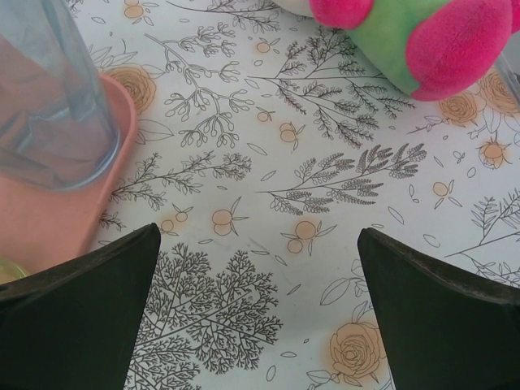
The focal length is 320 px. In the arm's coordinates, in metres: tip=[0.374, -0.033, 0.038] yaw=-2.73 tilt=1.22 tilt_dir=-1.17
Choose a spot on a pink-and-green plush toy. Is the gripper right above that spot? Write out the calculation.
Pink-and-green plush toy: at (434, 46)
Where the gripper would land: (255, 246)
Gap right in the image: about 0.082 m
Gap up in the image: about 0.086 m
Image right, in the arm's axes = (cos(yaw), sin(yaw)) = (cos(-2.73), sin(-2.73)) = (-0.916, -0.400)
Image up, in the arm's axes = (-sin(yaw), cos(yaw)) = (0.400, -0.916)
Move = gap right * image right + gap up * image up = 0.082 * (-0.916, -0.400) + 0.086 * (0.400, -0.916) = (-0.041, -0.112) m
New position = tip + move = (0.374, -0.033) + (-0.041, -0.112) = (0.333, -0.145) m
Length of the move = sqrt((-0.041)^2 + (-0.112)^2) = 0.119 m
Lined up (within 0.02 m)? 0.119 >= 0.02, so no
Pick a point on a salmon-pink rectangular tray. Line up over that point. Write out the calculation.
Salmon-pink rectangular tray: at (47, 227)
Where the gripper would land: (255, 246)
Gap right in the image: about -0.112 m
Gap up in the image: about 0.006 m
Image right, in the arm's axes = (cos(yaw), sin(yaw)) = (cos(-2.73), sin(-2.73)) = (-0.916, -0.400)
Image up, in the arm's axes = (-sin(yaw), cos(yaw)) = (0.400, -0.916)
Move = gap right * image right + gap up * image up = -0.112 * (-0.916, -0.400) + 0.006 * (0.400, -0.916) = (0.105, 0.039) m
New position = tip + move = (0.374, -0.033) + (0.105, 0.039) = (0.479, 0.006) m
Length of the move = sqrt(0.105^2 + 0.039^2) = 0.112 m
Lined up already (within 0.02 m)? 0.112 >= 0.02, so no
